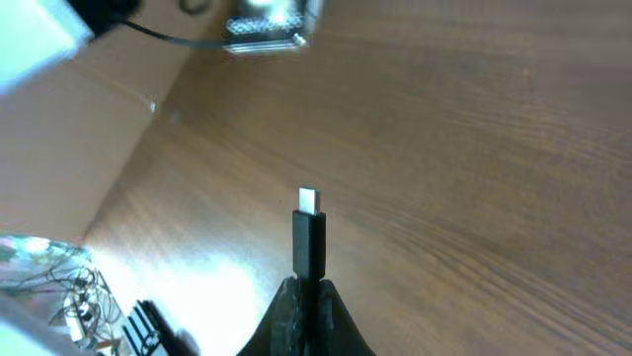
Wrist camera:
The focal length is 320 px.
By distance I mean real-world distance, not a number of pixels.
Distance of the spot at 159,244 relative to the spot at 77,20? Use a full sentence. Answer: As the crow flies, the spot at 77,20 to the spot at 159,244 is 479 mm.
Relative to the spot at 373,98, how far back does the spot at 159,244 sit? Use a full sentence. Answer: Along the optical axis, the spot at 159,244 is offset behind the spot at 373,98 by 147 mm.
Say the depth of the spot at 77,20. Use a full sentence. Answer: From the viewpoint of this photo, the spot at 77,20 is 241 mm away.
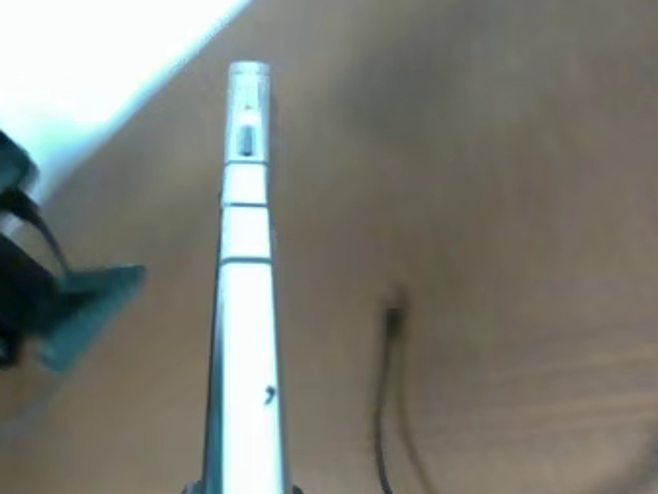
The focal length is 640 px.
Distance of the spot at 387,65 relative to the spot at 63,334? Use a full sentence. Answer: As the crow flies, the spot at 63,334 to the spot at 387,65 is 275 mm.
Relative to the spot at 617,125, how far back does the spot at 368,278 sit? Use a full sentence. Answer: Along the optical axis, the spot at 368,278 is offset behind the spot at 617,125 by 91 mm.
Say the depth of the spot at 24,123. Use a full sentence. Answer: From the viewpoint of this photo, the spot at 24,123 is 719 mm away.
